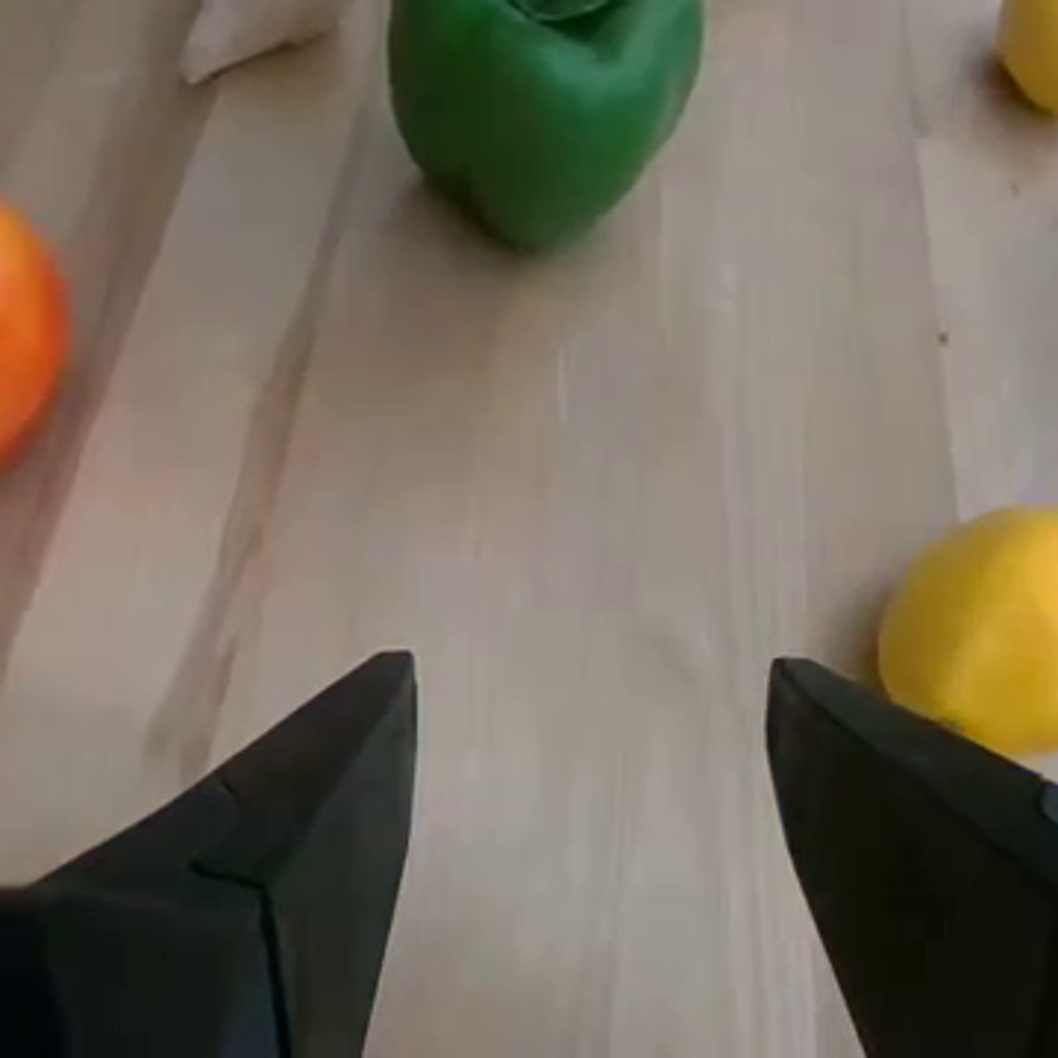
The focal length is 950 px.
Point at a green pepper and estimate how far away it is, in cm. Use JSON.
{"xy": [539, 83], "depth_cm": 22.2}
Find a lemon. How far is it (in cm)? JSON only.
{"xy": [1015, 645], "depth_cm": 20.4}
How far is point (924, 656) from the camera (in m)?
0.215
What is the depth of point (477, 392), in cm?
25.9
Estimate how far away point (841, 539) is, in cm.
26.0
